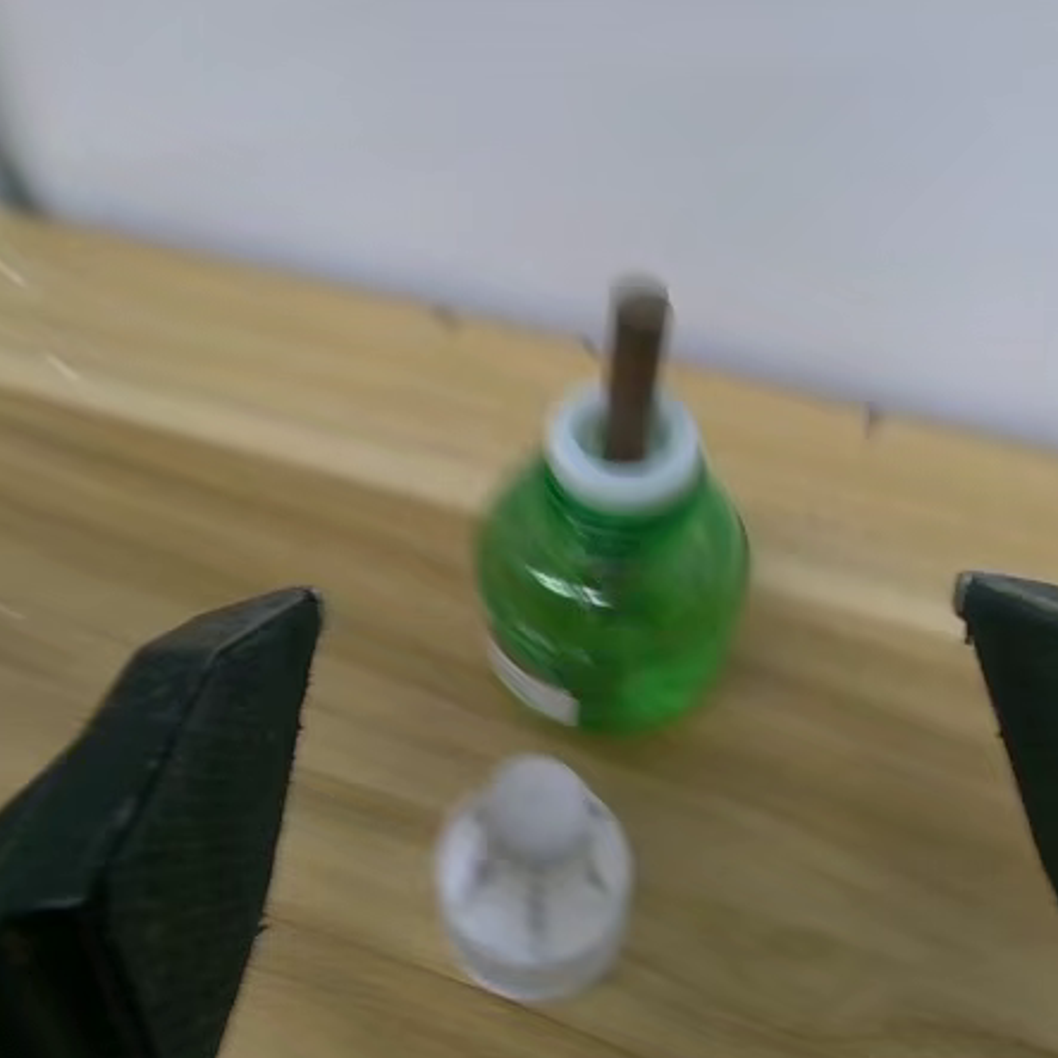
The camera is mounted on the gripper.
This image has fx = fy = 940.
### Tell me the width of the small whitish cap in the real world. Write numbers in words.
Three centimetres.

